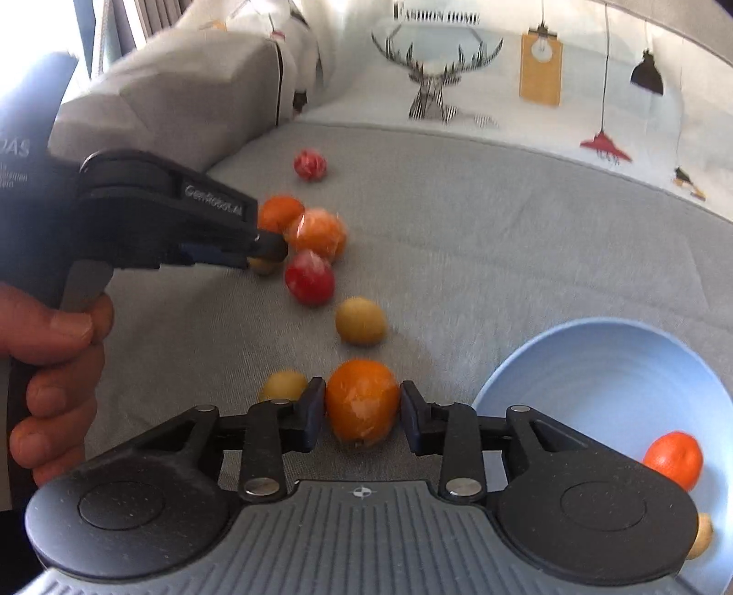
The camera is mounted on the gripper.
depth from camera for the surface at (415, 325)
20.4 centimetres
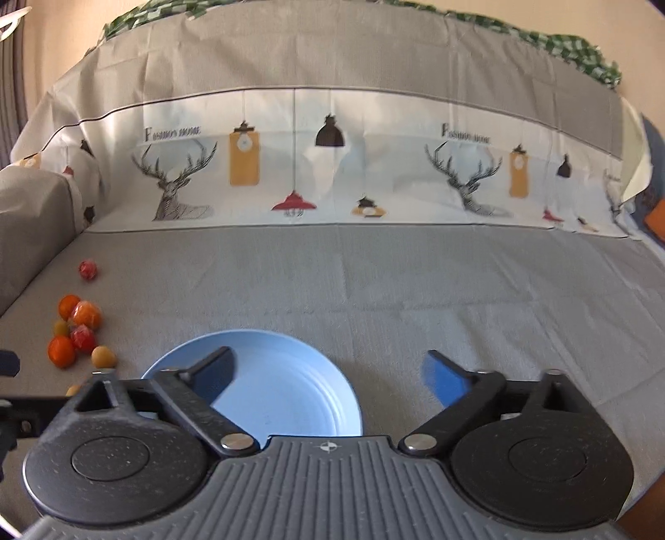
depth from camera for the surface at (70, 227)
42.5 centimetres
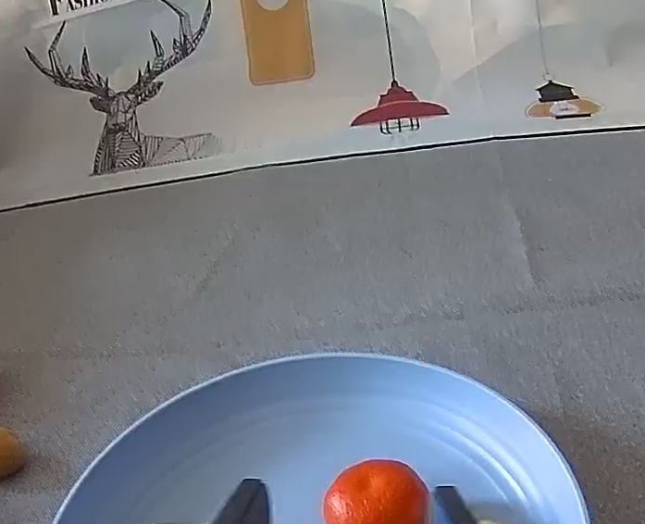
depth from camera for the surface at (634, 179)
43.3 centimetres
